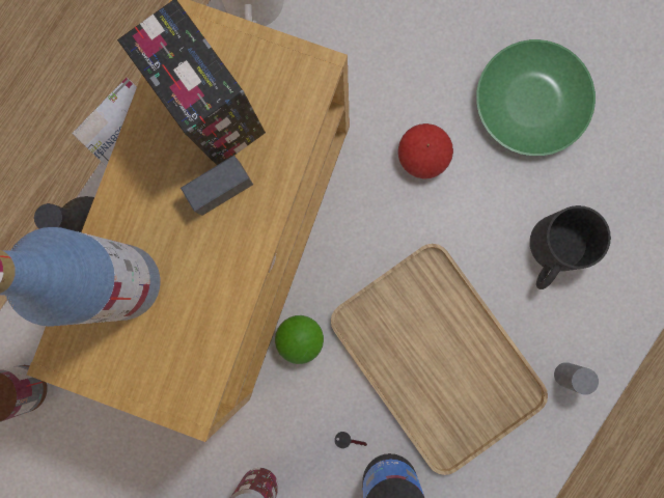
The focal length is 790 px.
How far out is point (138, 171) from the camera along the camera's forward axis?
79.4 centimetres

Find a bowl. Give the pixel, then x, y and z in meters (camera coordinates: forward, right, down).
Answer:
(535, 98), at (1.115, 0.289, -0.214)

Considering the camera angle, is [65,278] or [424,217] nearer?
[65,278]

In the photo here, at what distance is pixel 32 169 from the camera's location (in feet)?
5.78

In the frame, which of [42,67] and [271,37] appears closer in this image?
[271,37]

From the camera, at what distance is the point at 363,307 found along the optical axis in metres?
1.10

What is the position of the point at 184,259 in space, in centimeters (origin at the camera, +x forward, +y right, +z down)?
(78.7, -14.8, 1.1)

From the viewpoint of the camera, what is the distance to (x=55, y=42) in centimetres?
178.0

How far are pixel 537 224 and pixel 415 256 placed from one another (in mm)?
175

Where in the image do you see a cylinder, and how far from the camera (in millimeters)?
(576, 378), 1003 millimeters

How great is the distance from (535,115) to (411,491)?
1.803ft

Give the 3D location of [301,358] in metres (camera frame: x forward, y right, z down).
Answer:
(1.049, -0.041, 0.146)

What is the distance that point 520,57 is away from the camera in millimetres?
1108

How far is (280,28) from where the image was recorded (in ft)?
3.73

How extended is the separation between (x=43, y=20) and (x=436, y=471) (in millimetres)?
1350

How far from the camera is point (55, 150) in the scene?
176.4cm

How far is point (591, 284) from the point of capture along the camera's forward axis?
1099 mm

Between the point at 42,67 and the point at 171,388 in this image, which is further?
the point at 42,67

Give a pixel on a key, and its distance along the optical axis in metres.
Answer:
[346, 440], 1.092 metres

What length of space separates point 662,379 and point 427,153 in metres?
0.96

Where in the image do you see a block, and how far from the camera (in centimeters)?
(217, 186), 74.8 centimeters
